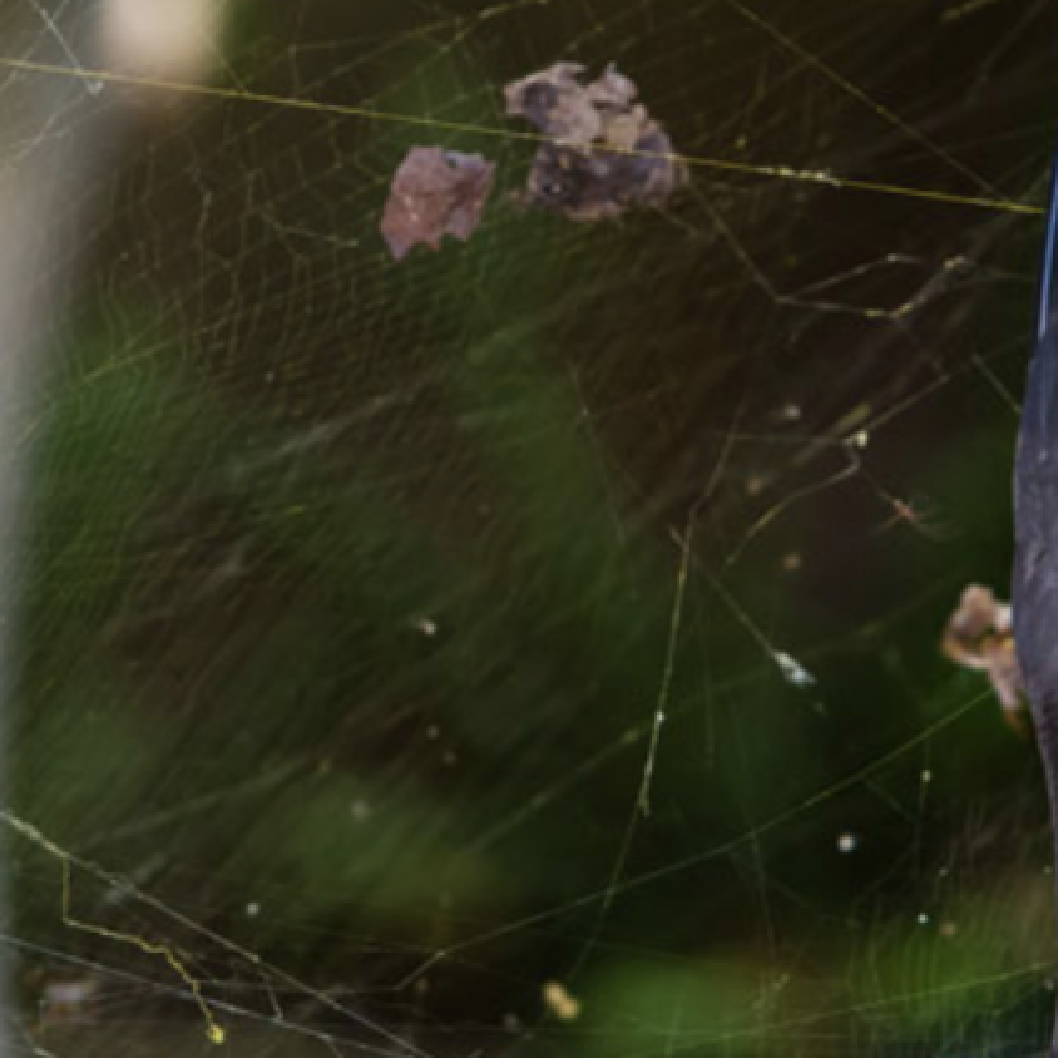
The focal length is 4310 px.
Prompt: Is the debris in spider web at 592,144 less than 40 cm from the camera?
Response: no

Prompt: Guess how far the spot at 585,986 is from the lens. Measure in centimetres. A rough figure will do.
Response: around 85 cm

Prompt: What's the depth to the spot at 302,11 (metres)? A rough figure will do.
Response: around 0.84 m

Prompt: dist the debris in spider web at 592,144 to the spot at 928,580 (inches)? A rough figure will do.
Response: around 4 in

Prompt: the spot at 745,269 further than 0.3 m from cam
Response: yes

